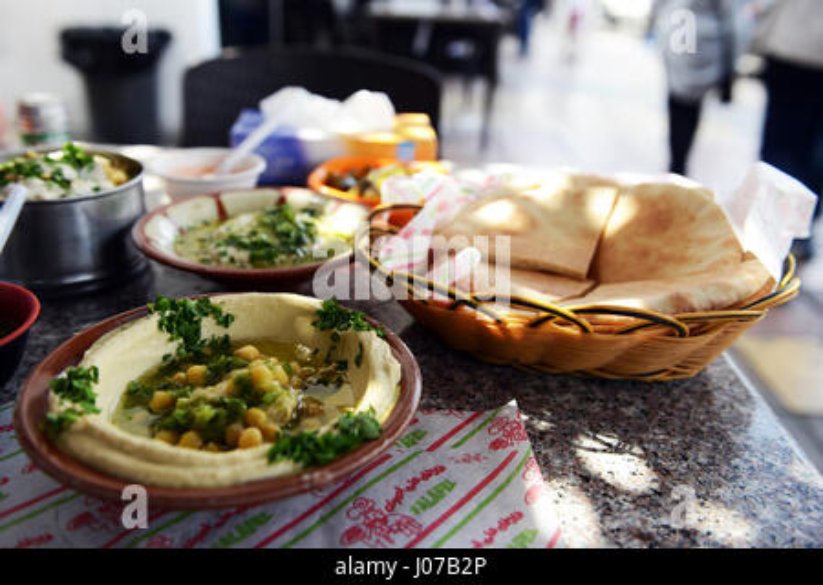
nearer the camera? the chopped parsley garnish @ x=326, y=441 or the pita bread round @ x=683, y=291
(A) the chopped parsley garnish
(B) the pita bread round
A
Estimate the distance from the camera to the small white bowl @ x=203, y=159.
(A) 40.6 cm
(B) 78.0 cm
B
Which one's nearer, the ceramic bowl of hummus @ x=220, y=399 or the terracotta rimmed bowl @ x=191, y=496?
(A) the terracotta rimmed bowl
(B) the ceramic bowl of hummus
A
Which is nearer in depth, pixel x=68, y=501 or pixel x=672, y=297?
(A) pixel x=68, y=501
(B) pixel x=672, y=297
A
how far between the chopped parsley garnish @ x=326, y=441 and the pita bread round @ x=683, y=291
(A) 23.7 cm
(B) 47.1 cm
A
